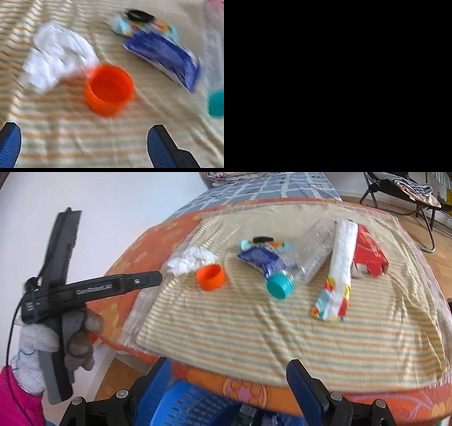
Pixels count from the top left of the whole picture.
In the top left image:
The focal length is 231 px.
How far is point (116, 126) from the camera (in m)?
0.214
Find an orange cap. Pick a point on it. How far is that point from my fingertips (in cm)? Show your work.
Where the fingertips would meet: at (82, 128), depth ≈ 13.1 cm
Orange cap: at (109, 89), depth ≈ 22.4 cm
Ahead = object depth - fingertip depth = 22.4 - 13.1 = 9.3 cm
Right of the fingertips ≈ 2.6 cm
Down from the fingertips ≈ -1.4 cm
Total distance = √(ahead² + right² + down²) = √(9.3² + 2.6² + (-1.4)²) = 9.8 cm
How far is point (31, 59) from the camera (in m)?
0.190
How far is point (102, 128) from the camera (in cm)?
21.1
